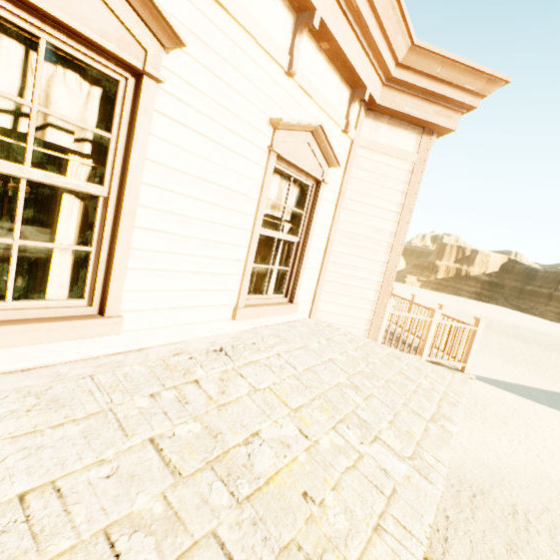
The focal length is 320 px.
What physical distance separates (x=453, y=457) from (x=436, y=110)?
9.41 meters

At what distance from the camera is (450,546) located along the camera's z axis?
6.18m

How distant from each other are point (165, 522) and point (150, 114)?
2.43 m

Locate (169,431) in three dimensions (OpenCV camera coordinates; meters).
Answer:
(-0.71, 0.97, 2.05)

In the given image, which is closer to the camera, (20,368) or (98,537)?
(98,537)

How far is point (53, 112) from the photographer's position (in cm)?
186

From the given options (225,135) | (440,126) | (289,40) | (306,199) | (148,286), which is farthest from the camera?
(440,126)

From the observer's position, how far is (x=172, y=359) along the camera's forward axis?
2692mm

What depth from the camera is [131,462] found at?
69.6 inches

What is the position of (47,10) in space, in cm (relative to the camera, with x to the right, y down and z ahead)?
(-118, -136, 164)

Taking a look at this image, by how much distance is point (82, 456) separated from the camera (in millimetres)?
1686

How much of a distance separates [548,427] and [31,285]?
58.8ft

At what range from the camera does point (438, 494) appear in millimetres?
2588

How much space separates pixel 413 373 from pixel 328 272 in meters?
1.99

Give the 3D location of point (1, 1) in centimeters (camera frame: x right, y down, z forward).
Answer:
(-135, -135, 157)

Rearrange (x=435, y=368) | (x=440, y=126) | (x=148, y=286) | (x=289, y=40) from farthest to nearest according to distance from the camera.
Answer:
(x=435, y=368), (x=440, y=126), (x=289, y=40), (x=148, y=286)

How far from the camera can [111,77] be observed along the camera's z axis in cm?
207

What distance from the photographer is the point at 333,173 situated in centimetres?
444

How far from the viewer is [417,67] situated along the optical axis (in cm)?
427

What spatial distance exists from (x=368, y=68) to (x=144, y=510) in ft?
16.0

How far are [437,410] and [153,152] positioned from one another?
13.8ft

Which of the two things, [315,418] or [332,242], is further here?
[332,242]

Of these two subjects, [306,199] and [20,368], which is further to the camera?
[306,199]
